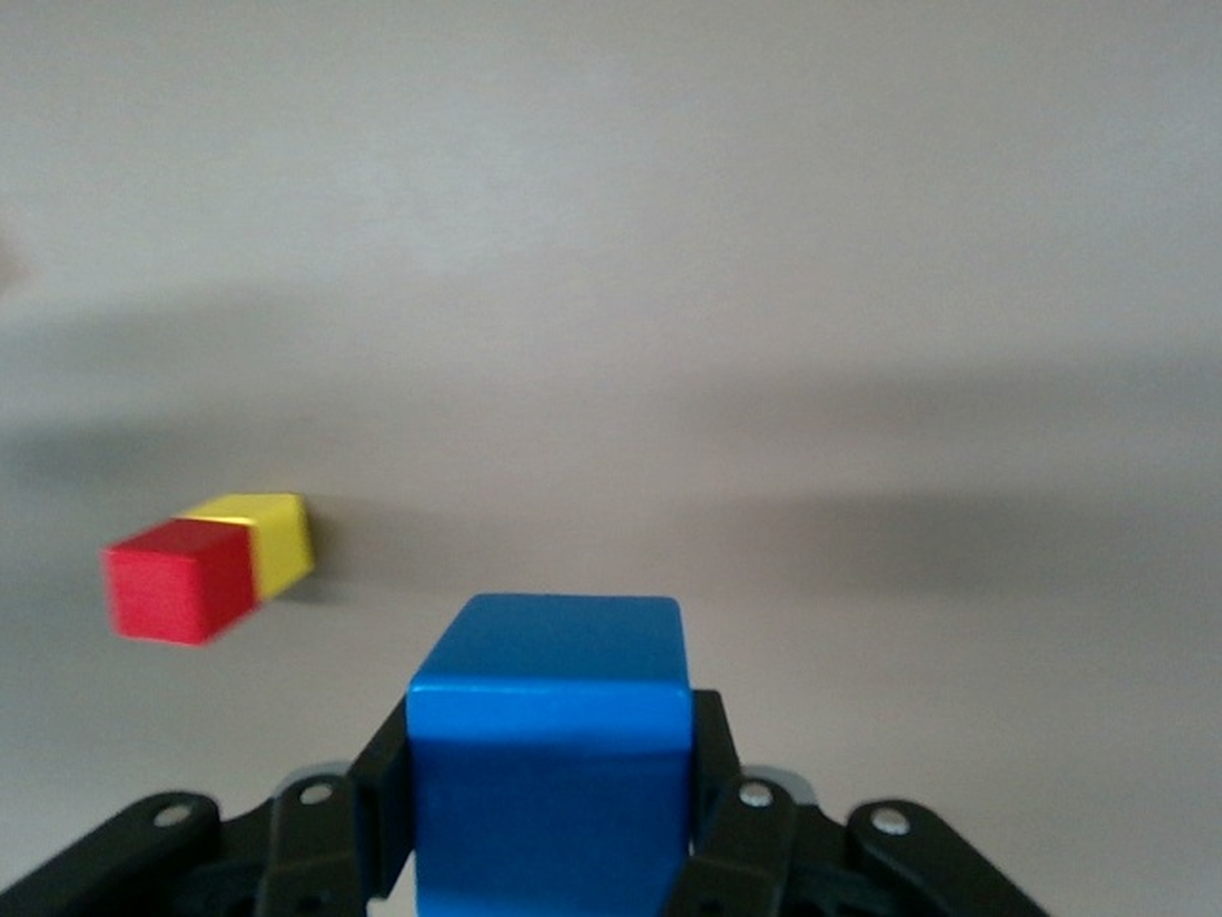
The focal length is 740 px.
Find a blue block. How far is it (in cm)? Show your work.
Pixel: (548, 705)
Edges: (413, 755), (690, 755)
Apparent span = 690 - 413 = 277 px
True span ≈ 4.9 cm
Depth = focal length × true span / apparent span = 740 × 4.9 / 277 = 13.1 cm
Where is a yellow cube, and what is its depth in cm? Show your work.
Pixel: (273, 516)
Edges: (227, 495), (307, 575)
Apparent span = √((307 - 227)² + (575 - 495)²) = 113 px
True span ≈ 6.7 cm
Depth = focal length × true span / apparent span = 740 × 6.7 / 113 = 43.9 cm
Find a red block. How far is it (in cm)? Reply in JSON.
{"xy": [180, 577], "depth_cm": 35.2}
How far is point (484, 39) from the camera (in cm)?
36.2
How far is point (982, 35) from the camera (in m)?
0.331
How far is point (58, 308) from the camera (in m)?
0.433
